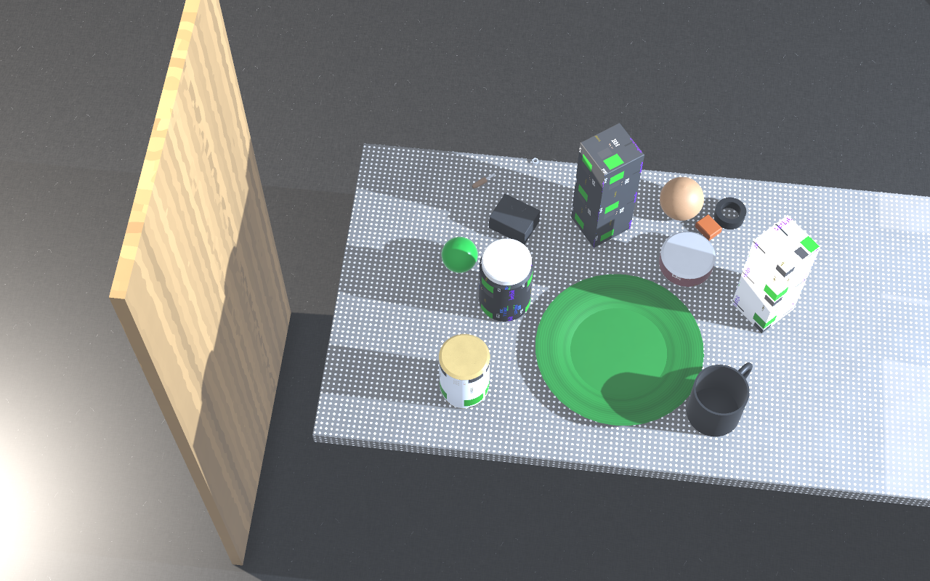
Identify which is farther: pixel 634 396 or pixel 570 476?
pixel 570 476

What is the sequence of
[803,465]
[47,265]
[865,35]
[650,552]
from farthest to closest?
[865,35] > [47,265] > [650,552] > [803,465]

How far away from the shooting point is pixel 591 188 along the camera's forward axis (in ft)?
7.196

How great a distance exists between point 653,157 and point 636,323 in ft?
3.360

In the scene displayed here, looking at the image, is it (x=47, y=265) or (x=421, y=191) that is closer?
(x=421, y=191)

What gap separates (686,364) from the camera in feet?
7.219

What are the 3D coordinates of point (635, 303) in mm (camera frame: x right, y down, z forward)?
(264, 21, 2254)

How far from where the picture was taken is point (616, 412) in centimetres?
216.3

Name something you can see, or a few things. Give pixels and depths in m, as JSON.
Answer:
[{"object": "can", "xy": [686, 258], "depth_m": 2.260}, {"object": "ball", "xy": [681, 198], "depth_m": 2.277}]

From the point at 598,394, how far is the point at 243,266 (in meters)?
0.686

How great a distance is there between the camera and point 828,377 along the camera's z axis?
86.74 inches

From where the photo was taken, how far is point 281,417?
2905 mm

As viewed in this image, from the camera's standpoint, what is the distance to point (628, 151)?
2.140m

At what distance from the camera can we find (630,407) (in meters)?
2.169

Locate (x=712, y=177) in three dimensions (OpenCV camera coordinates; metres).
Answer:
(0.403, -0.184, 2.372)

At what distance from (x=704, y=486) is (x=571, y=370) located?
75.0 centimetres

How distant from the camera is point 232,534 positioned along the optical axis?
262.9 cm

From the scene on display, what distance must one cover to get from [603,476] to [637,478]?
67 mm
